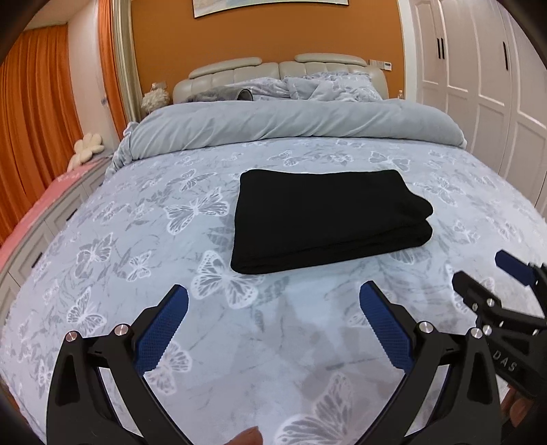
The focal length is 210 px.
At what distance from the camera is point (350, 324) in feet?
0.673

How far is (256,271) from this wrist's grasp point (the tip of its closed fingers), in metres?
0.149

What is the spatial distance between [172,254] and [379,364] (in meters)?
0.340

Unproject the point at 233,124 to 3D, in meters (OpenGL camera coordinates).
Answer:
(-0.160, 0.402, -0.794)

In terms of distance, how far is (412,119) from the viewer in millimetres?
663

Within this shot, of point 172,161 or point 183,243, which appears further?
point 172,161

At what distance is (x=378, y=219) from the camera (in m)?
0.268

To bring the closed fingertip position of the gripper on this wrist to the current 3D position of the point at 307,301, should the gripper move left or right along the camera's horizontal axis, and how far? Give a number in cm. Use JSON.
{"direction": "right", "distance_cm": 4.3}

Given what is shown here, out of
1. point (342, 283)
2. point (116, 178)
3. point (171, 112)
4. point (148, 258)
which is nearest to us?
point (342, 283)

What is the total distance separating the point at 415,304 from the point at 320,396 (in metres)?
0.159

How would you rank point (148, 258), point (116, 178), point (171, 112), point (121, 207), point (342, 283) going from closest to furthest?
1. point (342, 283)
2. point (148, 258)
3. point (121, 207)
4. point (116, 178)
5. point (171, 112)

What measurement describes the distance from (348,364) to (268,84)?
1.364m

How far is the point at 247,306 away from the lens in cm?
24.2

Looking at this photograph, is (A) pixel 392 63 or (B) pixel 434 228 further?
(A) pixel 392 63

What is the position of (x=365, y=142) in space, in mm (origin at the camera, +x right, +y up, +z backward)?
(355, 303, -704)

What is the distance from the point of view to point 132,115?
1.443 meters

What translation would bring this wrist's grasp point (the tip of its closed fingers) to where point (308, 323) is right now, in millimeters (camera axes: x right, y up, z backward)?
(41, -79, -84)

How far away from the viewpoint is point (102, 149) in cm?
145.7

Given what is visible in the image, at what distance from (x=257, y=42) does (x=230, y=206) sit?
70.93 inches

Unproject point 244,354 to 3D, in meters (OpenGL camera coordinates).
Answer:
(-0.029, -0.141, -0.193)

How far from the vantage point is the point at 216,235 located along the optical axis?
358 mm

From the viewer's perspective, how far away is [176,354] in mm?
191

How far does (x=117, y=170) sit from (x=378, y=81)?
1987mm

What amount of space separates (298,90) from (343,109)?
1.542 feet

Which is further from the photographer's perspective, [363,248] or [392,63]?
[392,63]

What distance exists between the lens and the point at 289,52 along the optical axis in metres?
1.403

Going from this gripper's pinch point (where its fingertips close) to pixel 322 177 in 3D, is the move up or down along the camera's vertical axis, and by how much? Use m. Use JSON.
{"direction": "up", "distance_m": 0.118}
